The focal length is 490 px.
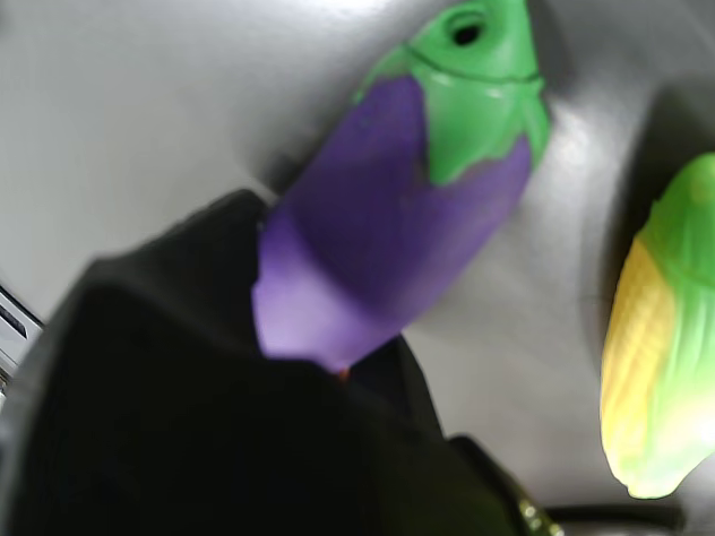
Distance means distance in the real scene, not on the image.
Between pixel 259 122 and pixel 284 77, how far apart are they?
0.013m

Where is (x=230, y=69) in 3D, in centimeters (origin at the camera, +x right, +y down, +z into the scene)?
(-2.7, -4.3, 9.6)

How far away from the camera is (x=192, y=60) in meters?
0.096

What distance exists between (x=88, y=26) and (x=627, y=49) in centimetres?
12.3

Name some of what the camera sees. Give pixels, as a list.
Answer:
- brinjal [392, 213]
- corn [663, 348]

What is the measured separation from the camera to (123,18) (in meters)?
0.091

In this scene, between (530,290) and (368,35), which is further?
(530,290)

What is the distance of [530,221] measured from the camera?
4.20 inches

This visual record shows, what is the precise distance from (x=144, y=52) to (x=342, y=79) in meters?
0.049

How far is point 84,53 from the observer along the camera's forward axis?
0.099m

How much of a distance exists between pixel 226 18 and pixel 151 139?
0.040 m

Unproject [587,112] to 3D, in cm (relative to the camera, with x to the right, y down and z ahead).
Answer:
(4.6, -3.1, 8.5)

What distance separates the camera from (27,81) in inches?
4.21

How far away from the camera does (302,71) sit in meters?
0.093

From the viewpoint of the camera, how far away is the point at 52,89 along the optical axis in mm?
107

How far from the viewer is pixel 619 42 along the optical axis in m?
0.073

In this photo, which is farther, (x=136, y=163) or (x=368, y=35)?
(x=136, y=163)
